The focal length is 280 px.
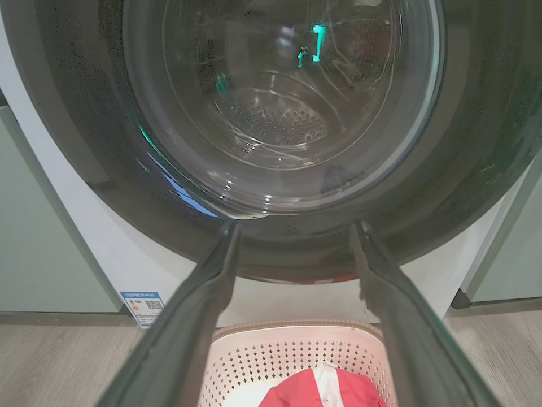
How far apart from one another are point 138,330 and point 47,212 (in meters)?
0.337

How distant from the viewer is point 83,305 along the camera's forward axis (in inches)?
21.71

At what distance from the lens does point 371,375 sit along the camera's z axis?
1.395ft

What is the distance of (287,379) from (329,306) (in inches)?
5.38

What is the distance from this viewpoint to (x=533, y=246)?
397 mm

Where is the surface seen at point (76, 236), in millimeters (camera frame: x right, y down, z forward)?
(-287, 48, 442)

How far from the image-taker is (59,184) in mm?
378

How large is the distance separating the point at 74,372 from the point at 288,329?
0.449 metres

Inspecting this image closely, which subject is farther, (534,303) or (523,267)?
(534,303)

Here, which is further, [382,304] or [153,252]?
[153,252]

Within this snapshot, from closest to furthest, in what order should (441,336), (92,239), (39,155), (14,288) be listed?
(441,336), (39,155), (92,239), (14,288)

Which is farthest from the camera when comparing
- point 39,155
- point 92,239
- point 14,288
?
point 14,288

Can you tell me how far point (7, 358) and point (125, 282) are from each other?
0.369 meters

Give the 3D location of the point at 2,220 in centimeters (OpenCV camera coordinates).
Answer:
(-38.4, 2.5, 42.8)

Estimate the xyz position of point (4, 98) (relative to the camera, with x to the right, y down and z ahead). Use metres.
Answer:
(-0.292, -0.115, 0.320)

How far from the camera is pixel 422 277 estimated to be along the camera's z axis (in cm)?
44.5

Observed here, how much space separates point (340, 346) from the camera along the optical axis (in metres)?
0.437

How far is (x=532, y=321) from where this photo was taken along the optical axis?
0.526 meters

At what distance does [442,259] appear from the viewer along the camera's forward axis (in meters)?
0.415

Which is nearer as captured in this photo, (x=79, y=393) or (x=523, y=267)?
(x=523, y=267)

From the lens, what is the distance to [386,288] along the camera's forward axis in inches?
2.91

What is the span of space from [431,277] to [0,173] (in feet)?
2.084

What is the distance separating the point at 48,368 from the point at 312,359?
52.4cm
